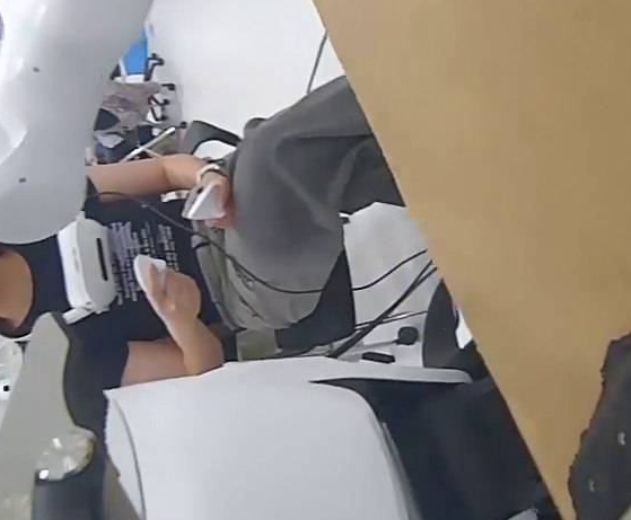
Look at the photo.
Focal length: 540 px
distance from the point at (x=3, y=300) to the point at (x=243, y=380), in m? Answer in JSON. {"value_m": 0.753}
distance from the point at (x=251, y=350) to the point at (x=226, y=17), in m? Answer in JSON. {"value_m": 2.261}
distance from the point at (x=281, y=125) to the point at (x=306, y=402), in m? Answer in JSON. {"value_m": 0.472}
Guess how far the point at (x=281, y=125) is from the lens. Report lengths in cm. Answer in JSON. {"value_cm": 76.8}
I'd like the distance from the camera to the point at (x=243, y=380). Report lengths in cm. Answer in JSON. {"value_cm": 40.6}
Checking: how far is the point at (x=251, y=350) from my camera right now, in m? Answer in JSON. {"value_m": 1.123}
